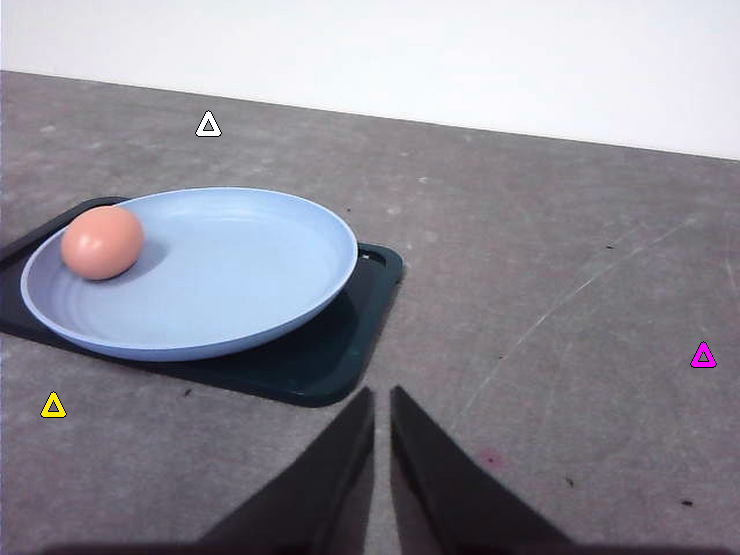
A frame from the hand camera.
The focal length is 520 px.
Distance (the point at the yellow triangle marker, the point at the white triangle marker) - 18.0 inches.
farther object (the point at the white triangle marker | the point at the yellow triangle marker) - The point at the white triangle marker.
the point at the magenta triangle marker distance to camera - 13.1 inches.
